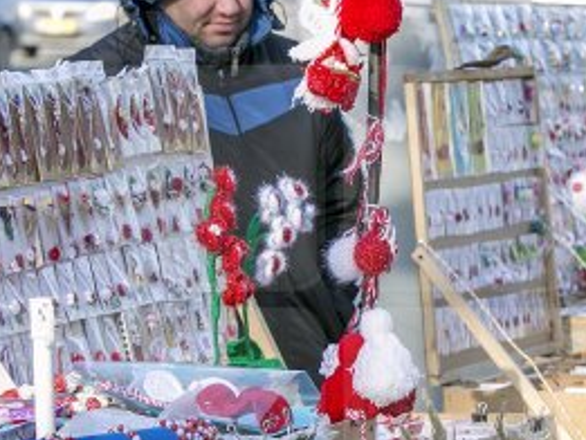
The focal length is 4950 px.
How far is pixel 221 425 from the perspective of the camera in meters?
7.87

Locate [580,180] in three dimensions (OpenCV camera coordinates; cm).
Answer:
(75, -10, 1295)

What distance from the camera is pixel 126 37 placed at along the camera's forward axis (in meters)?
10.3

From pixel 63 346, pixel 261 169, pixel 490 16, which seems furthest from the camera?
pixel 490 16

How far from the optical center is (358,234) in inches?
343

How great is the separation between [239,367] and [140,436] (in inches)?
71.2

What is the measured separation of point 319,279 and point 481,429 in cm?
110

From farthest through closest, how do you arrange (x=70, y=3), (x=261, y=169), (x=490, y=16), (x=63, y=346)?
(x=70, y=3), (x=490, y=16), (x=261, y=169), (x=63, y=346)

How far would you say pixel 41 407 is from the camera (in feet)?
23.9

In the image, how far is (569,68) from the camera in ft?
44.8

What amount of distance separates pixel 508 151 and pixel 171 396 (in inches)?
137

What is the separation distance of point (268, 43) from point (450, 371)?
0.99m

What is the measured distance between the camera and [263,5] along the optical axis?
1054 centimetres

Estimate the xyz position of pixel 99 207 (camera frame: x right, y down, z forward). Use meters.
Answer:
(-0.36, -0.02, 9.18)

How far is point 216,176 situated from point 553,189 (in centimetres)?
340

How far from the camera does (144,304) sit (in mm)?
9296

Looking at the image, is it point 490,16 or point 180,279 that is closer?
point 180,279

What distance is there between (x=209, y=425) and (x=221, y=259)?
181 cm

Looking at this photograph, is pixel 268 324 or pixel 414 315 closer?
pixel 268 324

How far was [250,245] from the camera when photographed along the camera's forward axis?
33.2 ft

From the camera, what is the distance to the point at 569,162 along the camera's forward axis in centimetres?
1329

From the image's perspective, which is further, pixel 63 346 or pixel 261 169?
pixel 261 169

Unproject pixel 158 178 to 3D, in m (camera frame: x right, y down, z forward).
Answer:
(-0.26, -0.08, 9.52)
